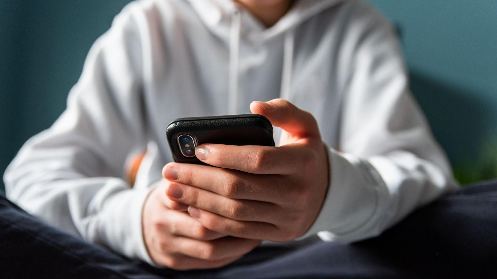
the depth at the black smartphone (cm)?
37.3 cm.

